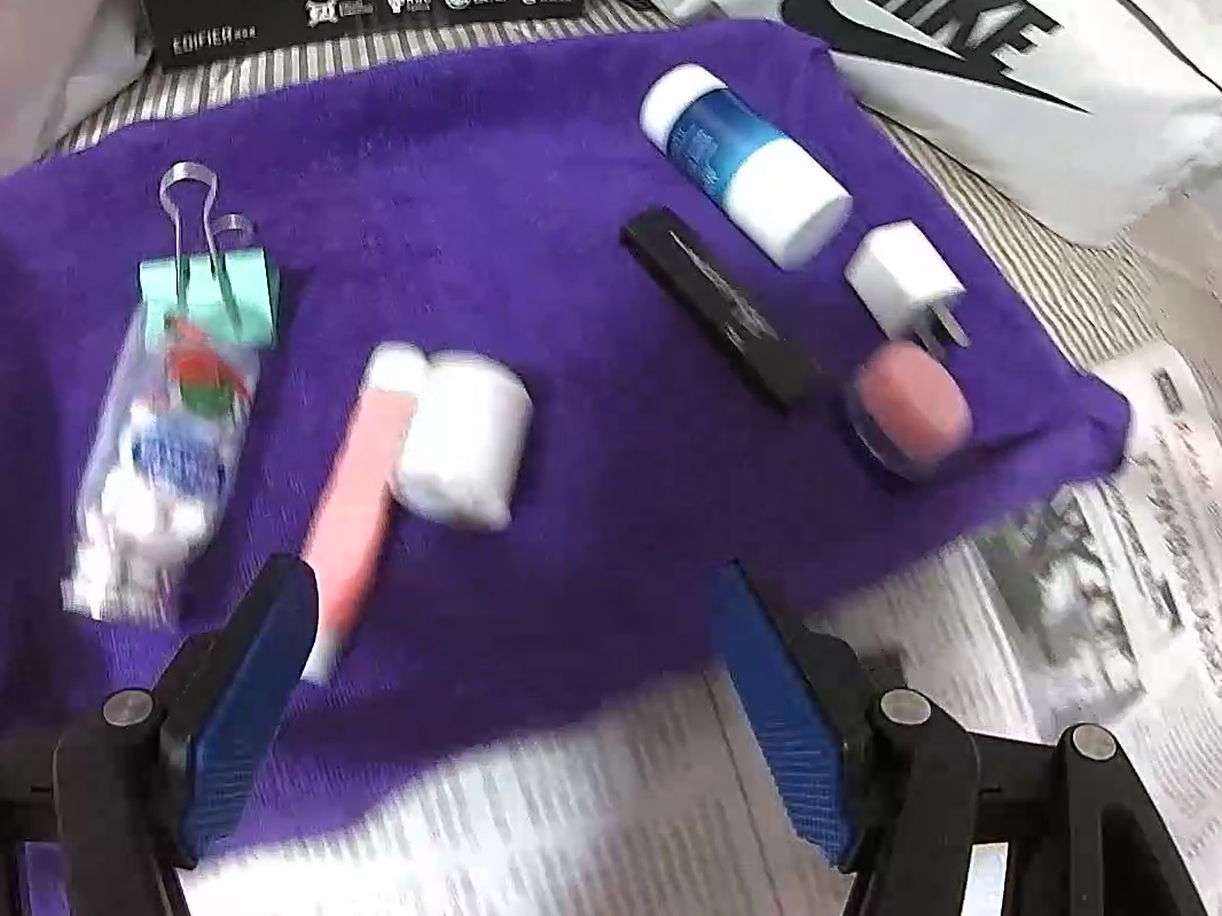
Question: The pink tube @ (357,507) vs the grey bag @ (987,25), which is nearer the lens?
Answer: The pink tube.

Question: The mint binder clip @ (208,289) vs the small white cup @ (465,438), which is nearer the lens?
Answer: The small white cup.

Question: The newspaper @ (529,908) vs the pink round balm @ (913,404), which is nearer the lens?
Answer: The newspaper.

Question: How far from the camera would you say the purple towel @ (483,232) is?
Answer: 22.9 cm.

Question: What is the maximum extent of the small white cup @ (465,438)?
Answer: 4.3 cm.

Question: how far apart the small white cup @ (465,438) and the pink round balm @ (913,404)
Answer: 11.8 cm.

